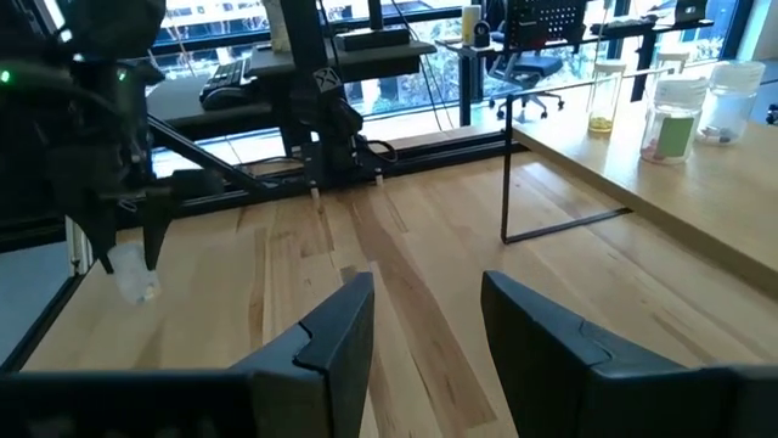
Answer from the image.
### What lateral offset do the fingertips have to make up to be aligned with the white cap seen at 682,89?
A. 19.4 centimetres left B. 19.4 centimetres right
B.

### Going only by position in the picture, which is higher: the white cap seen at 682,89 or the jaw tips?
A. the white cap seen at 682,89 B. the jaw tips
A.

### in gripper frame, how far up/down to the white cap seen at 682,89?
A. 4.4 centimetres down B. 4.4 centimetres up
B.

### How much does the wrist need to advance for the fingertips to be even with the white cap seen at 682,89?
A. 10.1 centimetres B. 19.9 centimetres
B.

